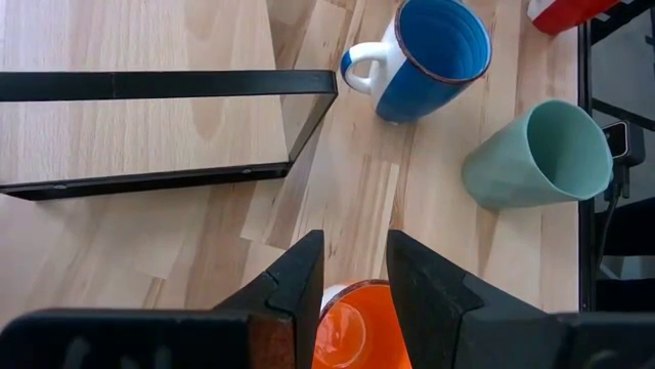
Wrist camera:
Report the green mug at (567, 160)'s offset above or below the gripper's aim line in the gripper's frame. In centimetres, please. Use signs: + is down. 2.8
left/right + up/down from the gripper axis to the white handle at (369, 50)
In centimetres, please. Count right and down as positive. (2.2, -6.8)
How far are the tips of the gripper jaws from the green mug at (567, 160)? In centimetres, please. 30.4
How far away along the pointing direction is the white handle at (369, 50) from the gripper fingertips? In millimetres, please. 198
